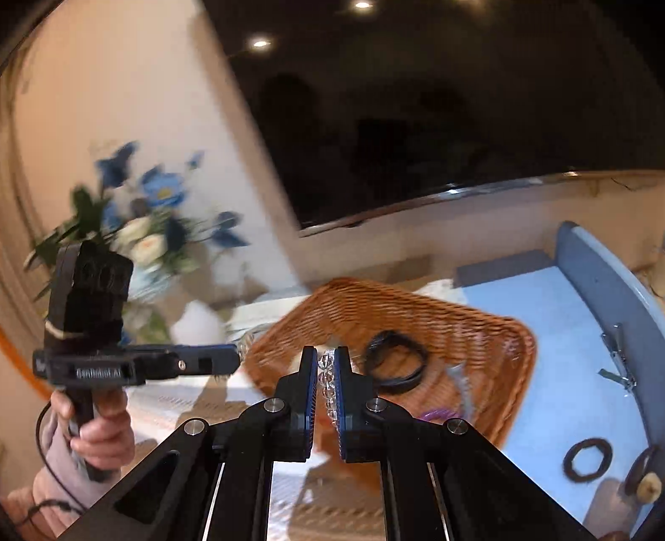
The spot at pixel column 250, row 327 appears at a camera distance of four hundred fifty-one millimetres.
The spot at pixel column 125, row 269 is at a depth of one hundred seventy millimetres.
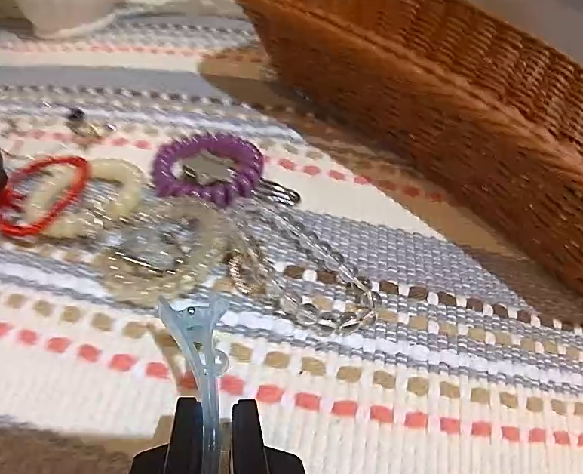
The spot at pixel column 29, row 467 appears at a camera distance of one hundred twelve millimetres.
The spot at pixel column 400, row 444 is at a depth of one hundred thirty-eight millimetres.
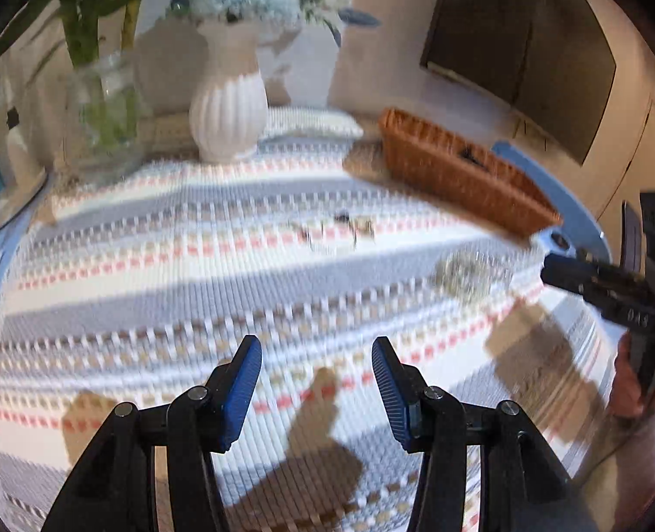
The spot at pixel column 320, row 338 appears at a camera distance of one hundred fifty-nine millimetres.
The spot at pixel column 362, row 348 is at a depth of one hundred fifty-nine millimetres.
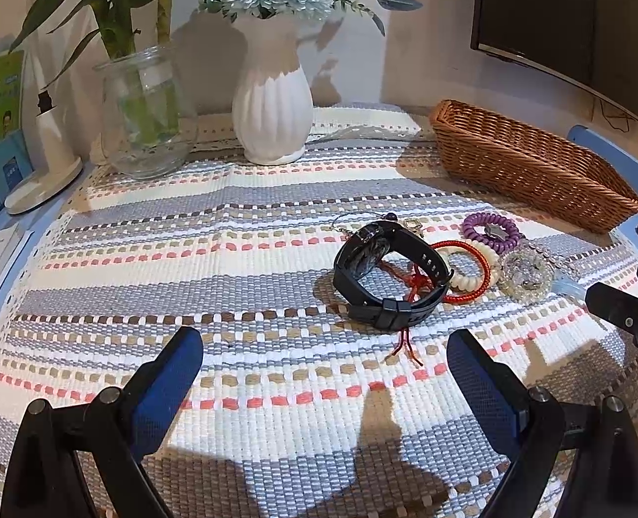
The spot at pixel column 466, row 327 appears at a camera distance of one hundred seventy-five millimetres.
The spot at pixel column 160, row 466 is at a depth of one hundred seven millimetres.
